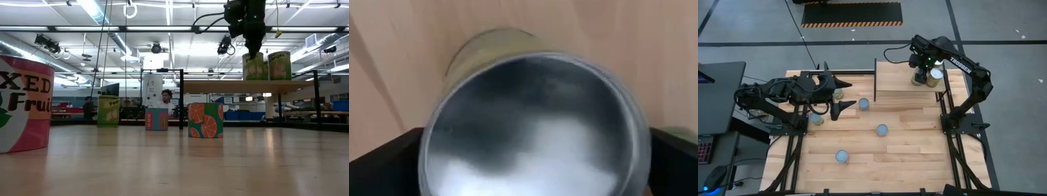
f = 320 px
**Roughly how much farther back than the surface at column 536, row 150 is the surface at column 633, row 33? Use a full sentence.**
The surface at column 633, row 33 sits deeper in the scene than the surface at column 536, row 150, by 94 mm.

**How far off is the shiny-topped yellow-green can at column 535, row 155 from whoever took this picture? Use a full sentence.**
The distance between the lens and the shiny-topped yellow-green can at column 535, row 155 is 97 mm.

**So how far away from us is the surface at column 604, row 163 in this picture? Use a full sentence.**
The range from the camera to the surface at column 604, row 163 is 101 mm.

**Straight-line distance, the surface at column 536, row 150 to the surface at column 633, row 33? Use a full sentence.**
A straight line from the surface at column 536, row 150 to the surface at column 633, row 33 would be 124 mm long.

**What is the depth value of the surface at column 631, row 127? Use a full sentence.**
The surface at column 631, row 127 lies at roughly 99 mm from the camera.

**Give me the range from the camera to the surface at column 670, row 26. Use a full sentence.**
The surface at column 670, row 26 is at a depth of 194 mm.

